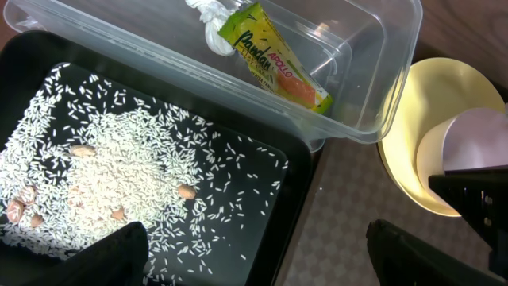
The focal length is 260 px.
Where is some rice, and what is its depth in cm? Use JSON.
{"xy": [163, 184], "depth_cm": 24.9}
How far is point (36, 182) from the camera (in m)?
0.229
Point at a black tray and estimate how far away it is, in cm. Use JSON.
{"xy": [262, 214], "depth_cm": 26.6}
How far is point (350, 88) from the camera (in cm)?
26.6
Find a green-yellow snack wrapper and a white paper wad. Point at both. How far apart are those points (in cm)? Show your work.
Green-yellow snack wrapper: pixel (273, 64), depth ~ 25.5 cm
White paper wad: pixel (211, 19), depth ~ 25.2 cm
Gap in the image plane ~ 7.5 cm
Depth gap = 25.5 - 25.2 = 0.3 cm
Straight-line distance = sqrt(gap in the image plane**2 + depth gap**2) = sqrt(7.5**2 + 0.3**2) = 7.5 cm
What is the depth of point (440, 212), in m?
0.295
